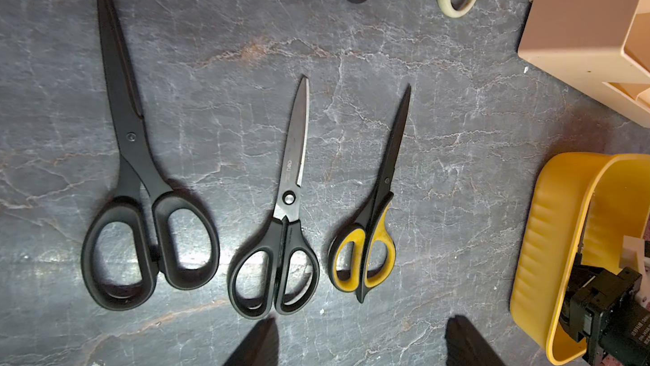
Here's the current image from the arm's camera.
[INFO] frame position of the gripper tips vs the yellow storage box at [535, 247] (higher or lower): lower
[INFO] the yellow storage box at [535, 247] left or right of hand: right
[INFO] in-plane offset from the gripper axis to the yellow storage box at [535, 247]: 206 mm to the right / 159 mm down
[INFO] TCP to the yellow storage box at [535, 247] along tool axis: 213 mm
